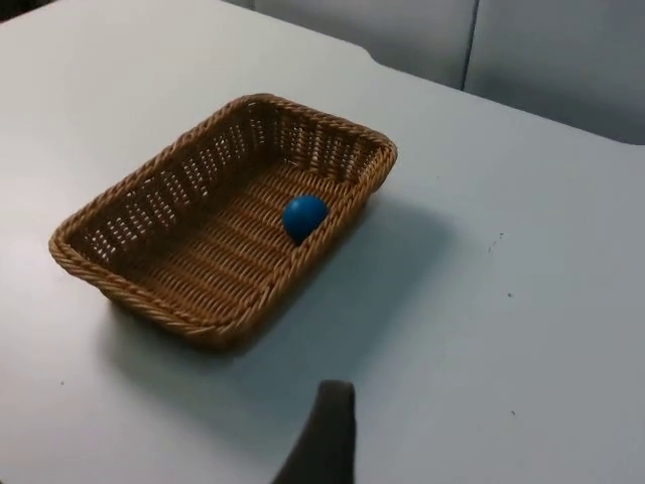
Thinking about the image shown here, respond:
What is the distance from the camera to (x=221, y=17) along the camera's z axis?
943mm

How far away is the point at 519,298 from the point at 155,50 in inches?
24.07

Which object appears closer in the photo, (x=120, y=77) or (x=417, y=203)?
(x=417, y=203)

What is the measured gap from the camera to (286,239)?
575mm

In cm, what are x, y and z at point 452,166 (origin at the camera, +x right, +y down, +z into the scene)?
(14.4, -10.3, 67.9)

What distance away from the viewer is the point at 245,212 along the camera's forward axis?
60.4 cm

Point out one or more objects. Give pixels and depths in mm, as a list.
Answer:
- basket (227,217): 600 mm
- ball (305,217): 545 mm

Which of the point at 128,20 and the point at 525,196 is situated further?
the point at 128,20

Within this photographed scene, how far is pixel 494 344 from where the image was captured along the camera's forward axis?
0.506 metres

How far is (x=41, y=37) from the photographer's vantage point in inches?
35.04

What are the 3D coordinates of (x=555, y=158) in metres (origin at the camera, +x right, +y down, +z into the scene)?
(0.261, -0.113, 0.690)

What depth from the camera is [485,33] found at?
0.795 meters

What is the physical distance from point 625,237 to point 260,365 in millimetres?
375

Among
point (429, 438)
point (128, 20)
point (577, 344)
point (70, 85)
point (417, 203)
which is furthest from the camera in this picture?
point (128, 20)

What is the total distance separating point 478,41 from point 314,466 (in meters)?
0.813

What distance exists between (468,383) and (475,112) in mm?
402

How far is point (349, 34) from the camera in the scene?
0.930m

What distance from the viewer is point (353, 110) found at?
29.89 inches
